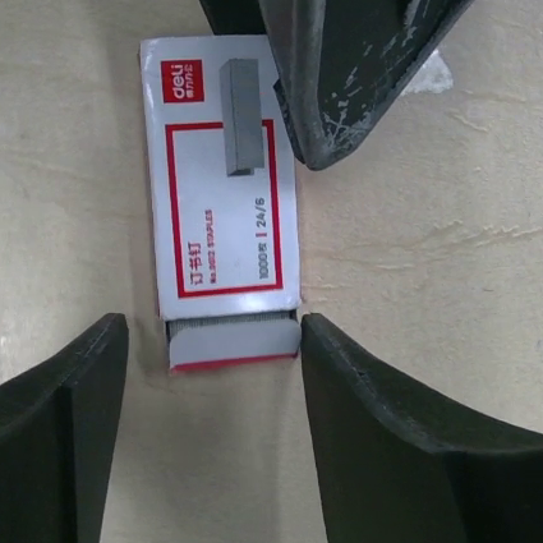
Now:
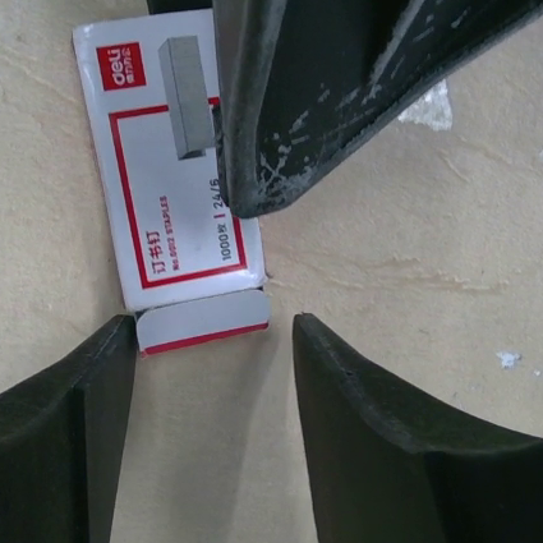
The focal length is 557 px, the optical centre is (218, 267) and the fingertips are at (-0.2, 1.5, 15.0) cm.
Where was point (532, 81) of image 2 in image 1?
[521, 13]
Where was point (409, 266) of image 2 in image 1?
[453, 231]
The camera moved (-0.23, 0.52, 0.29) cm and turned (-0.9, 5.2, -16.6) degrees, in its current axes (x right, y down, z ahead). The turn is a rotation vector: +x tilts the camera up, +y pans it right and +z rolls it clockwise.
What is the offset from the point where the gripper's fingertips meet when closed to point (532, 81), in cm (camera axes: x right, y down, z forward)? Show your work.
Match in image 1: (521, 13)
Lens distortion: small
Without the rotation = (521, 13) rotated by (0.9, -5.2, 16.6) degrees = (518, 101)
Shift in y = 101 - 81 = 20 px
Pixels from centre = 101 - 267 = -166 px
Depth = (focal length * move down - pixels from centre * move ahead) / shift = (557 * 0.52 - (-166) * 0.29) / 20 = (289.64 - (-48.14)) / 20 = 337.78 / 20 = 16.9 cm
Right of the camera = (x - centre x) * depth / focal length = (532 - 218) * 16.9 / 557 = 9.5 cm
Down from the camera = (y - centre y) * depth / focal length = (81 - 267) * 16.9 / 557 = -5.6 cm
From the fingertips = (right, down, depth) - fingertips = (9.5, -5.6, 16.9) - (-0.2, 1.5, 15.0) = (9.7, -7.1, 1.9) cm
Is that point where the fingertips would close? no
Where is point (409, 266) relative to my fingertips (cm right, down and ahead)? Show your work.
Match in image 1: (453, 231)
Lens distortion: small
Without the rotation = (453, 231) rotated by (0.9, -5.2, 16.6) degrees = (398, 283)
Shift in y = 283 - 266 = 17 px
Pixels from centre = 283 - 267 = 16 px
Depth = (focal length * move down - pixels from centre * move ahead) / shift = (557 * 0.52 - 16 * 0.29) / 17 = (289.64 - 4.64) / 17 = 285 / 17 = 16.8 cm
Right of the camera = (x - centre x) * depth / focal length = (409 - 218) * 16.8 / 557 = 5.8 cm
Down from the camera = (y - centre y) * depth / focal length = (266 - 267) * 16.8 / 557 = 0.0 cm
From the fingertips = (right, down, depth) - fingertips = (5.8, 0.0, 16.8) - (-0.2, 1.5, 15.0) = (6.0, -1.5, 1.8) cm
Is that point where the fingertips would close? no
